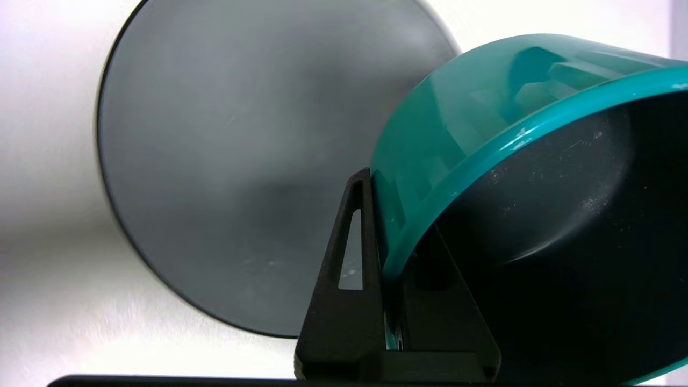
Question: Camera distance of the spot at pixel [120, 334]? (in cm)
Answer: Estimated at 17.8cm.

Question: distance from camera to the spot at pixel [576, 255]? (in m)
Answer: 0.123m.

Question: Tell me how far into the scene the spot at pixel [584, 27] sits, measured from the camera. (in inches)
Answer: It's 14.3in away.

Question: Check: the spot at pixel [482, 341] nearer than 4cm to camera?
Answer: no

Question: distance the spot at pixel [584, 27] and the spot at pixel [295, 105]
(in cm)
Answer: I get 34.0cm.

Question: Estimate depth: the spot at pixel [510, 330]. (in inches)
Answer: 4.6in, roughly.

